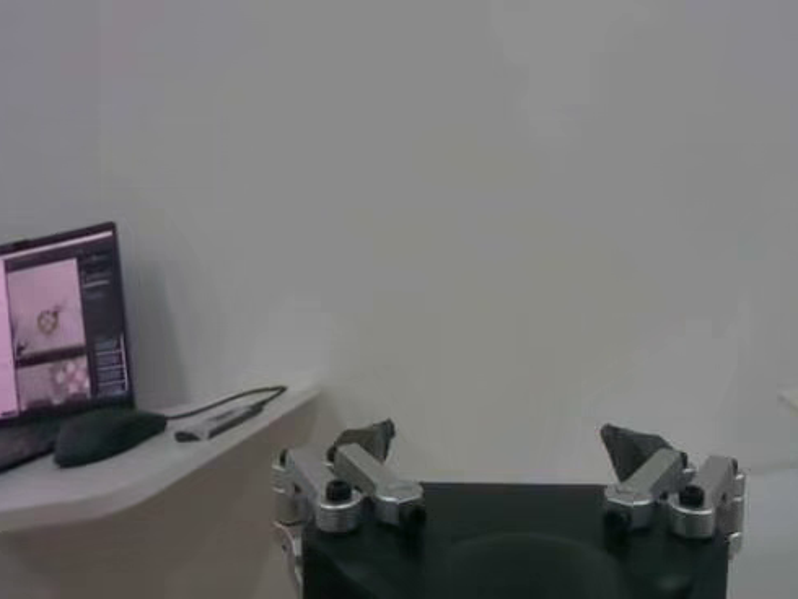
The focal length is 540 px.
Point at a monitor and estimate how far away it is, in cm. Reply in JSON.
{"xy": [41, 311], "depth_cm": 68.8}
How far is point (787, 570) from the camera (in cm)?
47.7
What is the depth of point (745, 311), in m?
0.640
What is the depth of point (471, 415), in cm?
69.4
